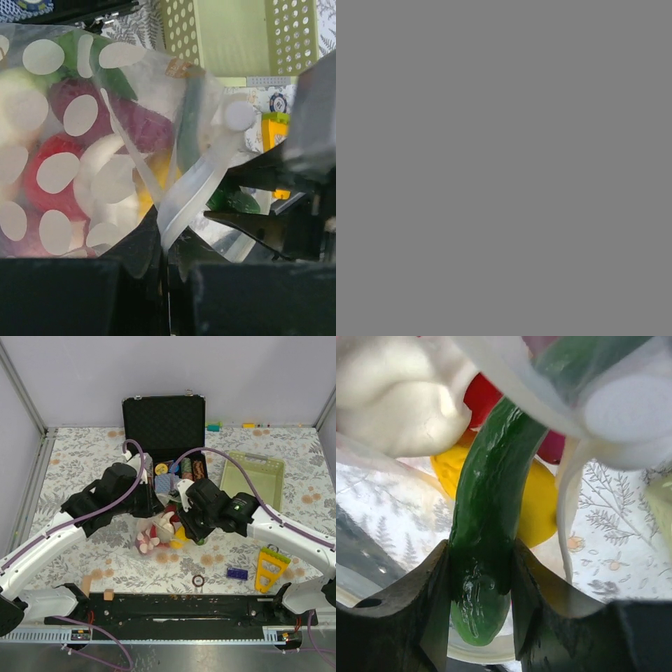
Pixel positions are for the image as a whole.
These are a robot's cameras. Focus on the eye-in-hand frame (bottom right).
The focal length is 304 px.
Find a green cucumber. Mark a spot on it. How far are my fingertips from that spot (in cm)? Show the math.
Where the fingertips would meet: pixel (481, 544), depth ≈ 14.9 cm
Green cucumber: pixel (492, 497), depth ≈ 10.9 cm
Ahead = object depth − fingertip depth = 10.9 − 14.9 = -4.0 cm
Right of the fingertips ≈ 0.4 cm
Down from the fingertips ≈ -2.2 cm
Distance = √(ahead² + right² + down²) = √((-4.0)² + 0.4² + (-2.2)²) = 4.6 cm
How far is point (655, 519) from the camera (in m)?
0.28
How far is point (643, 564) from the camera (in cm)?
29.6
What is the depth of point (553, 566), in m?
0.31
